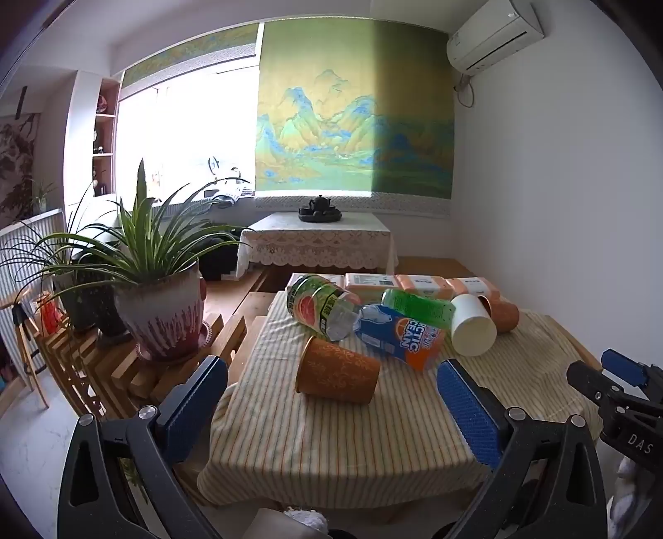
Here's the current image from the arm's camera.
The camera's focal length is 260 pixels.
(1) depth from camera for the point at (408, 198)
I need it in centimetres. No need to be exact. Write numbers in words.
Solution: One hundred seventy-five centimetres.
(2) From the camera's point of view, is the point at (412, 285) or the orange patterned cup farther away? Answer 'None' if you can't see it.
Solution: The point at (412, 285).
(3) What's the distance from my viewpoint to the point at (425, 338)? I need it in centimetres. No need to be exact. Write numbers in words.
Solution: Thirty-one centimetres.
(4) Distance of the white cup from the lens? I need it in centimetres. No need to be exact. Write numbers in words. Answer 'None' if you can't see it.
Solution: Thirty-four centimetres.
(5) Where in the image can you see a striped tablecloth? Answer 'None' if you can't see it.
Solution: (332, 435)
